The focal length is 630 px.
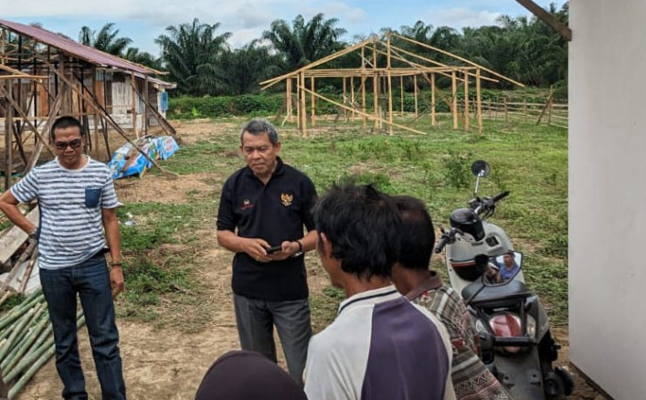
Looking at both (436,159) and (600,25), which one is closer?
(600,25)

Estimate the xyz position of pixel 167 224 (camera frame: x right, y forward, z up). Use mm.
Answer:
(-2102, 8387, -328)

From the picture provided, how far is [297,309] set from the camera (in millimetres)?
3029

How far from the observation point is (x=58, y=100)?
10.8 metres

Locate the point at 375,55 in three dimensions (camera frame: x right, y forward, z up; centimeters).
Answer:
(164, 2001, 459)

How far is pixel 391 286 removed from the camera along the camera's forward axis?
5.04ft

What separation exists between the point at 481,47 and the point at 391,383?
3773 cm

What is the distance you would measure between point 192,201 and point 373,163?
5177 millimetres

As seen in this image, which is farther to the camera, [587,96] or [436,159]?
[436,159]

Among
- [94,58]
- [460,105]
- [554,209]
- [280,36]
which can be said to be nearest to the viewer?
[554,209]

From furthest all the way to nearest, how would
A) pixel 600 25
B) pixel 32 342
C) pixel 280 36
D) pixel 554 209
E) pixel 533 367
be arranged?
pixel 280 36 → pixel 554 209 → pixel 32 342 → pixel 600 25 → pixel 533 367

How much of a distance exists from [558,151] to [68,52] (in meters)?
11.3

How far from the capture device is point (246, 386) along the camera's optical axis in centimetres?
103

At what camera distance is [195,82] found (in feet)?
121

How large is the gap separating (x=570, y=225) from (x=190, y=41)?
36.0 meters

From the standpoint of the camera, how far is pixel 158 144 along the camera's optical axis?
607 inches

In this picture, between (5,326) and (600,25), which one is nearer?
(600,25)

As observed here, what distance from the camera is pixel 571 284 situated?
13.3 ft

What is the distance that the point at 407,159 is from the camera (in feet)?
46.4

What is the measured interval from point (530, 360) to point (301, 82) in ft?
60.8

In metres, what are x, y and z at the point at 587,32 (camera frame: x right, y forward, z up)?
(1.53, 3.74, 0.97)

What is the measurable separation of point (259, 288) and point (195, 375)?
5.09 feet

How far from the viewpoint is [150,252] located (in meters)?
7.02
